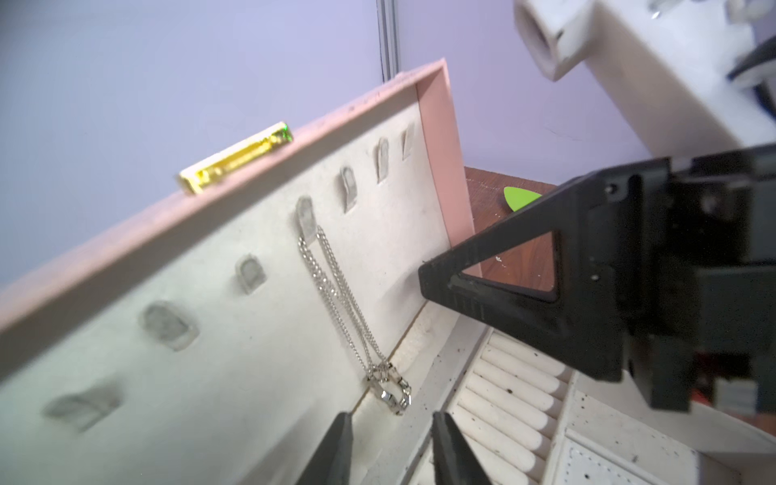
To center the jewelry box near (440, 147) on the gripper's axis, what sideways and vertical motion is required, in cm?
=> 3.2 centimetres to the right, 7.1 centimetres up
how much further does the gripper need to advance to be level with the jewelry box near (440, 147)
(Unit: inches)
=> 4.5 inches
